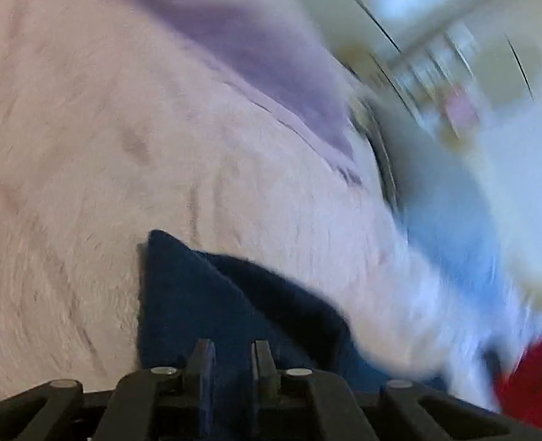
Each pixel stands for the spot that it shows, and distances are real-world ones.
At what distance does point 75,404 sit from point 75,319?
14.4 centimetres

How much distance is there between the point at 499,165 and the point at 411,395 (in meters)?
1.975

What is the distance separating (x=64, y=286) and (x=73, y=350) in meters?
0.035

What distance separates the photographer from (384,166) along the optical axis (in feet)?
3.112

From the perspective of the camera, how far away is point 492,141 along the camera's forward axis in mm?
1863

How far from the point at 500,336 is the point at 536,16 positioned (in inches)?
73.16

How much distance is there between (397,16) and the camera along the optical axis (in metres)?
2.269

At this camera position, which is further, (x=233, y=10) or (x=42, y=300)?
(x=233, y=10)

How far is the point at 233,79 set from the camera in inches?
23.05

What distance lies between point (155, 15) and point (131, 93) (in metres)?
0.155

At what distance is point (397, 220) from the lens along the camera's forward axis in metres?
0.840

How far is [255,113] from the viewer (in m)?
0.587

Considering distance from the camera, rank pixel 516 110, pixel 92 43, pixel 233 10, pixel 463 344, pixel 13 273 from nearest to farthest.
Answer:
pixel 13 273
pixel 92 43
pixel 233 10
pixel 463 344
pixel 516 110

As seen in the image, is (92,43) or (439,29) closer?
(92,43)

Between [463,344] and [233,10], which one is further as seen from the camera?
[463,344]

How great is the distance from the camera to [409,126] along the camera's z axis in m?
1.057

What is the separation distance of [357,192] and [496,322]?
1.810ft

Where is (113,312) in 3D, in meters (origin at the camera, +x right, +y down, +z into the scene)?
(-0.085, 0.050, 0.234)

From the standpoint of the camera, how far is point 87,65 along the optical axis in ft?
1.189

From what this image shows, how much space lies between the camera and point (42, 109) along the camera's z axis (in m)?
0.295

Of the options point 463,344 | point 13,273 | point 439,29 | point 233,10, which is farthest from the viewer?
point 439,29

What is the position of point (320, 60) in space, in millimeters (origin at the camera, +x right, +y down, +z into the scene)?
(80, -250, 686)

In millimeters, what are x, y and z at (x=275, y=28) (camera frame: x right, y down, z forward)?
(9, -267, 600)
